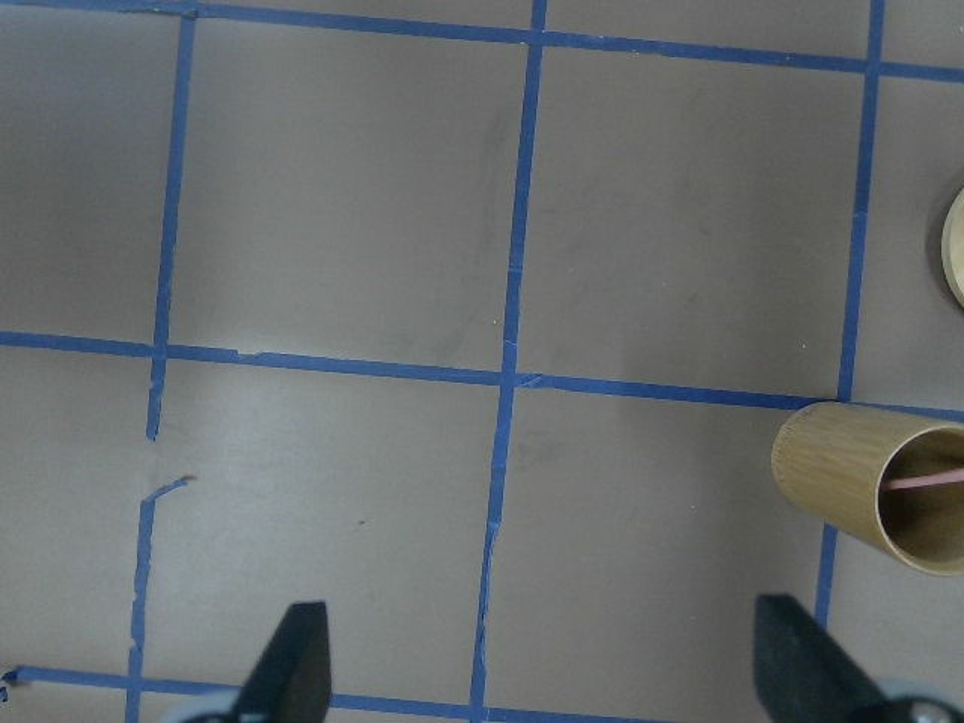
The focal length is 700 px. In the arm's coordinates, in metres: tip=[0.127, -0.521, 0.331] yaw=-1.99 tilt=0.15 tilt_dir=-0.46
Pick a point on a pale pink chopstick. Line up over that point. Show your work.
Pale pink chopstick: pixel (898, 485)
Where the gripper would land: (502, 461)
Offset right in the picture ≈ 0.237 m
Offset up in the picture ≈ -0.013 m
Picture right, in the arm's axes = (cos(yaw), sin(yaw)) = (cos(-1.99), sin(-1.99)) = (-0.407, -0.913)
Picture up, in the arm's axes = (-sin(yaw), cos(yaw)) = (0.913, -0.407)
Move = offset right × picture right + offset up × picture up = 0.237 × (-0.407, -0.913) + (-0.013) × (0.913, -0.407) = (-0.108, -0.211) m
New position = tip + move = (0.127, -0.521) + (-0.108, -0.211) = (0.019, -0.732) m
Length of the move = √((-0.108)² + (-0.211)²) = 0.237 m
Lined up before the move (within 0.02 m)? 0.237 ≥ 0.02, so no
